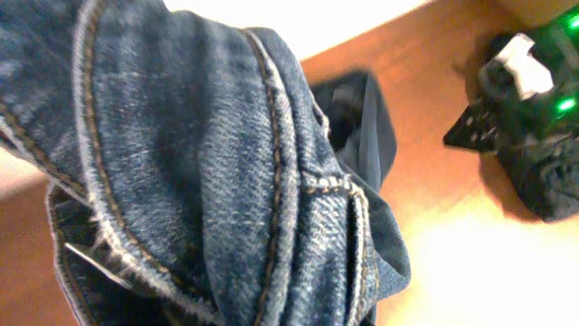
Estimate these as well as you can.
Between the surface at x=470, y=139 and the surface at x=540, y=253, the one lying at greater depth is the surface at x=540, y=253.
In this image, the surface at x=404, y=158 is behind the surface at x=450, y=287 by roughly 80 mm.
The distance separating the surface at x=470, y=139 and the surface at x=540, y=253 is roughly 329 mm.
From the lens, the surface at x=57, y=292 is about 393 mm away.
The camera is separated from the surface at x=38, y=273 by 397 mm.
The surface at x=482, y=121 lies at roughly 363 mm from the camera.
